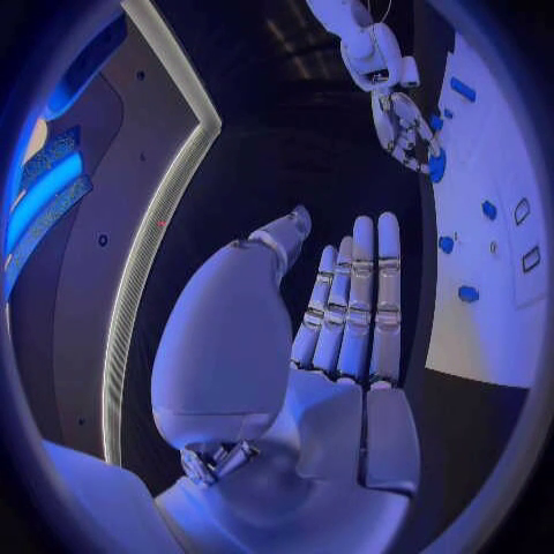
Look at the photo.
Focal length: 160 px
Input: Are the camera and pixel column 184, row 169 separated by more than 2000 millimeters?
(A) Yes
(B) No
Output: (B)
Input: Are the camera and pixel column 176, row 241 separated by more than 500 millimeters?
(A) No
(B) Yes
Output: (B)
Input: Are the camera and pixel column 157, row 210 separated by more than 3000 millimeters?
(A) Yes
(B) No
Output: (B)
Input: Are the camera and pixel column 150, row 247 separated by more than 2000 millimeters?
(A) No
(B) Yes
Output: (A)
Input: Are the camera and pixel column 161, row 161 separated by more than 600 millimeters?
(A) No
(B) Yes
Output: (B)
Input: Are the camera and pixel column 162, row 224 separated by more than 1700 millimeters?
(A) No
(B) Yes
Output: (A)
